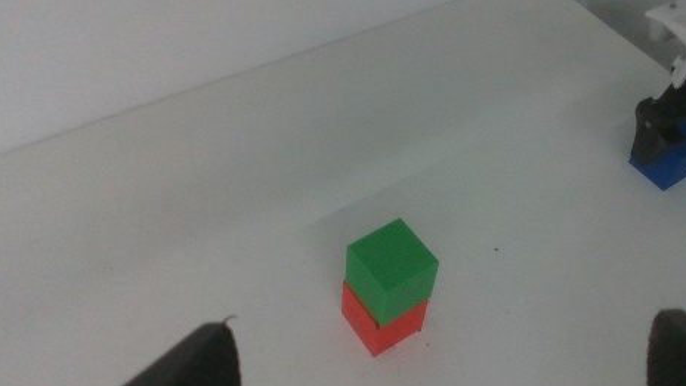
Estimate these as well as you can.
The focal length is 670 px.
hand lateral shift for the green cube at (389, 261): 2.7 cm to the left
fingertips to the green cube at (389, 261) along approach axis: 33.5 cm
